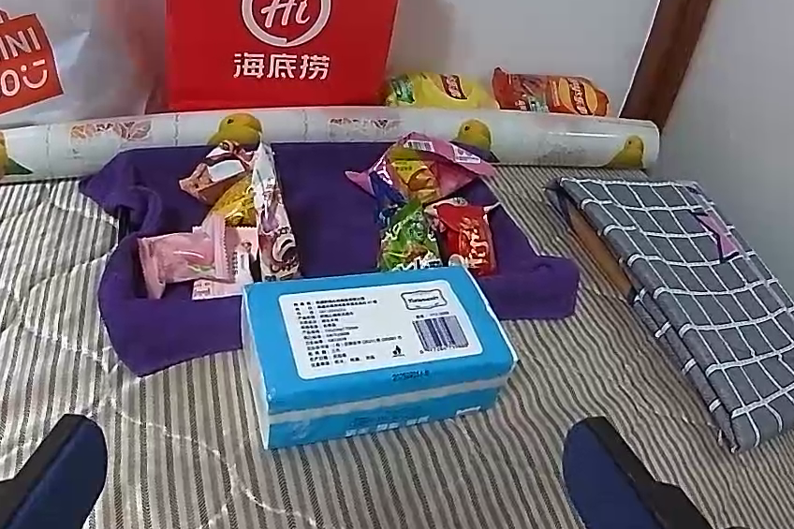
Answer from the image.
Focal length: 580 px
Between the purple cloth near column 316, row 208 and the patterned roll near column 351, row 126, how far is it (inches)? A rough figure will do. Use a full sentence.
Between the patterned roll near column 351, row 126 and the purple cloth near column 316, row 208, the distance is 4 inches.
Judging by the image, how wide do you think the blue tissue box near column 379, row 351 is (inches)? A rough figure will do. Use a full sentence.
The width of the blue tissue box near column 379, row 351 is 4 inches.
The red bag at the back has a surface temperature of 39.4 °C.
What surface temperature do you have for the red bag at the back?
The red bag's surface temperature is 39.4 °C.
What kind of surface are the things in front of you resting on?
They are resting on a striped, quilted fabric that looks like a bedspread.
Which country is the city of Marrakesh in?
Marrakesh is in Morocco.
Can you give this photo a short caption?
Wrapped snacks on a purple cloth behind a blue and white pack, with a red bag in the background.
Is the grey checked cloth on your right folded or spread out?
The grey checked cloth is folded into a flat bundle.
